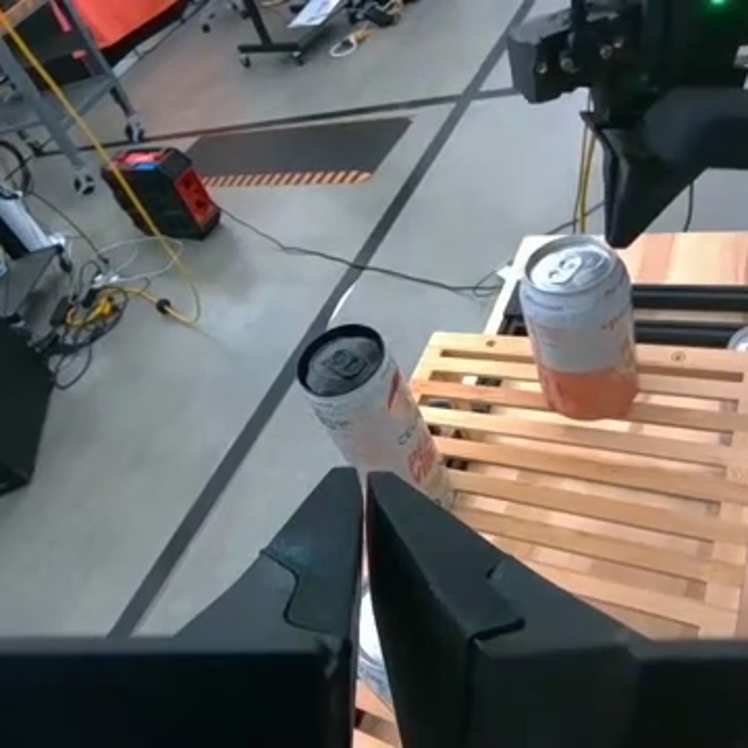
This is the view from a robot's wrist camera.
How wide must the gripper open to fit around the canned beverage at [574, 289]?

About 6.3cm.

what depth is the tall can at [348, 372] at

About 38.2cm.

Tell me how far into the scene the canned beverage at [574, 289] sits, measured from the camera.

About 40.7cm.

